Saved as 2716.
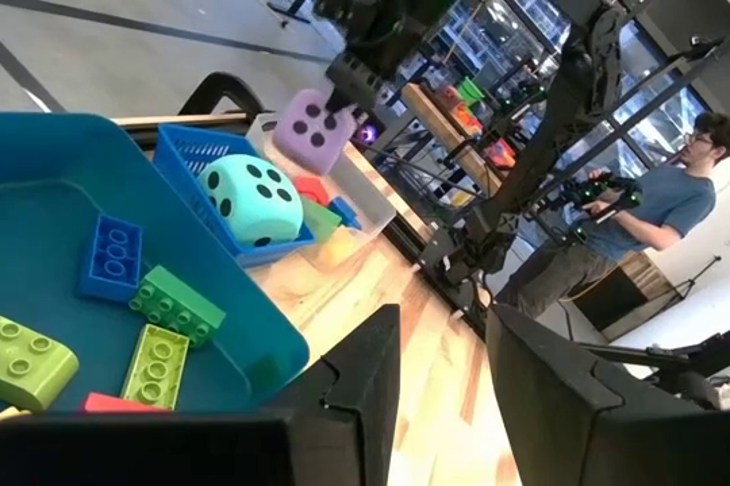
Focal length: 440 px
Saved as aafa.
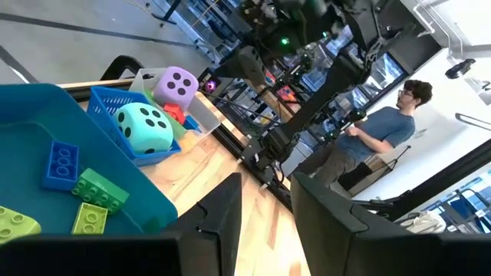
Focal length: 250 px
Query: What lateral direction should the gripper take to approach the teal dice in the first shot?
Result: Left.
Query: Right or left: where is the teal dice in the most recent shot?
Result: Left.
